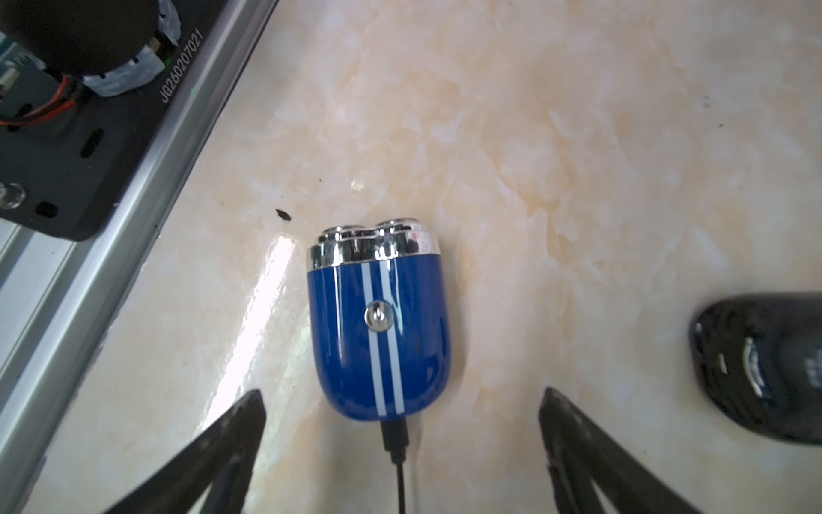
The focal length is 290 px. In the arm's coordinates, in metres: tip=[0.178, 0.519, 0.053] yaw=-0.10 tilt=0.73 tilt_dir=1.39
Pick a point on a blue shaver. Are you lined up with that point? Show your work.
Blue shaver: pixel (381, 334)
Going straight down, the gripper lands at: (402, 410)
Offset right in the image ≈ -0.008 m
Offset up in the image ≈ 0.022 m
Image right, in the arm's axes = (cos(yaw), sin(yaw)) = (cos(-0.10), sin(-0.10)) = (0.995, -0.100)
Image up, in the arm's axes = (-sin(yaw), cos(yaw)) = (0.100, 0.995)
Move = offset right × image right + offset up × image up = -0.008 × (0.995, -0.100) + 0.022 × (0.100, 0.995) = (-0.006, 0.023) m
Goal = tip + move = (0.178, 0.519) + (-0.006, 0.023) = (0.172, 0.542) m
Length of the move = √((-0.006)² + 0.023²) = 0.024 m
Lined up (within 0.02 m)? 0.024 ≥ 0.02, so no
